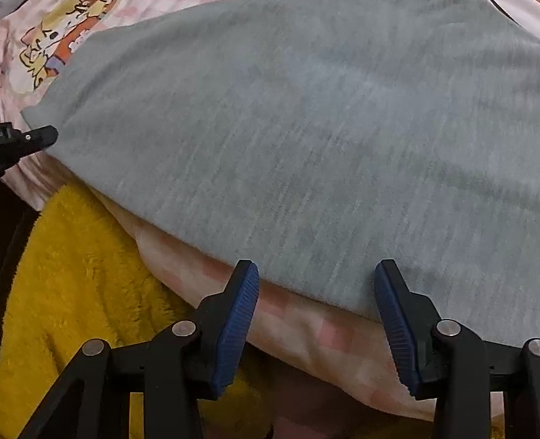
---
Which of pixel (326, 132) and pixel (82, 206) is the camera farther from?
Pixel (82, 206).
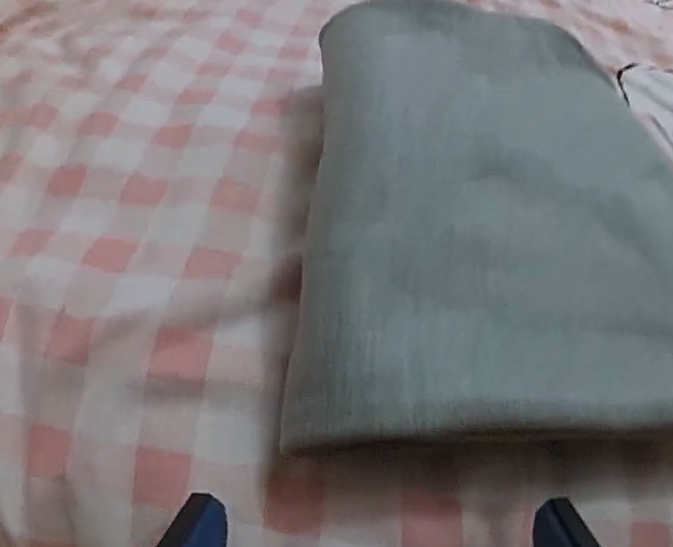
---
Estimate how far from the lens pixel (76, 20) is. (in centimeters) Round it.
30cm.
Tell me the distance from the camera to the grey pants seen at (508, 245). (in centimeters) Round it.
14cm.
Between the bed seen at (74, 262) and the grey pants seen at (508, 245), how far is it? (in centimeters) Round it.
14cm.
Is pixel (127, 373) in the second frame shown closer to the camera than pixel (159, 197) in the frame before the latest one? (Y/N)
Y.
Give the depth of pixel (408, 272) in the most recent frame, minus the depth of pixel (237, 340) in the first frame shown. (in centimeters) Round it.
4cm.
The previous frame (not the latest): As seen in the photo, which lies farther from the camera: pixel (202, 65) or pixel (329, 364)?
Pixel (202, 65).
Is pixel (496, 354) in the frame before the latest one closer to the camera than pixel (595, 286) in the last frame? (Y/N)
Y.
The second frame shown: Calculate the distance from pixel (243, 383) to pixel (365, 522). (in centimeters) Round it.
5cm.
